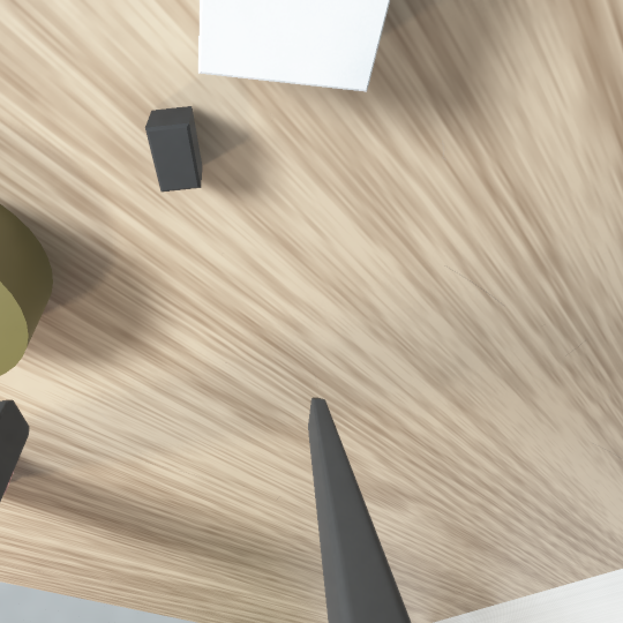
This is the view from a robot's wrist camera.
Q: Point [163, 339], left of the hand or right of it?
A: Left.
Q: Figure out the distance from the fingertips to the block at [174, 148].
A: I estimate 128mm.
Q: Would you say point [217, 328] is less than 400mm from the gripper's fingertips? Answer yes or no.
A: Yes
